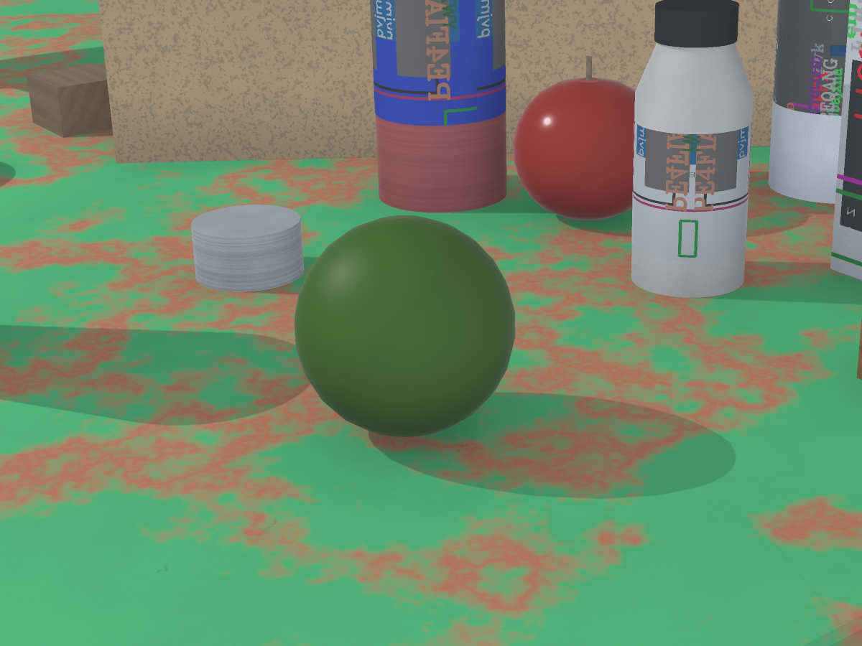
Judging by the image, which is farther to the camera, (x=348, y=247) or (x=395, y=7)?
(x=395, y=7)

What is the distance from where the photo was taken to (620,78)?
29.32 inches

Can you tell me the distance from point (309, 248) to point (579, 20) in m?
0.20

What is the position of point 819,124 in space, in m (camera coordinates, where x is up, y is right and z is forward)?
(0.087, 0.171, 0.653)

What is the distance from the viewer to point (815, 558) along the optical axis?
0.38 meters

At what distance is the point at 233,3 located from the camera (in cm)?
73.3

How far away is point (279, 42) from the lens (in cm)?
74.0

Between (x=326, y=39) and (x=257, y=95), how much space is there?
4.5cm

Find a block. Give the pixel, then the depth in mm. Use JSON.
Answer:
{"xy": [70, 100], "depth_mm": 813}

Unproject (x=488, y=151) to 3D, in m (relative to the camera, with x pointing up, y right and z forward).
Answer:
(0.077, 0.026, 0.665)

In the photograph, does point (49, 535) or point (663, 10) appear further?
point (663, 10)

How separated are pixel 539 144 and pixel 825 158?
0.437 ft

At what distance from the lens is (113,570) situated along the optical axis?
1.265 ft

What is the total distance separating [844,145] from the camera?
1.839ft

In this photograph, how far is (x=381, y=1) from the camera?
64.5 cm

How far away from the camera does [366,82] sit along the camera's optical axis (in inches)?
29.40

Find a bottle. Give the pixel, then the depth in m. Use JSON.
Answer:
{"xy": [692, 153], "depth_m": 0.538}

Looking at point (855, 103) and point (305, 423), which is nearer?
point (305, 423)

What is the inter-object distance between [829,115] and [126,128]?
0.35 metres
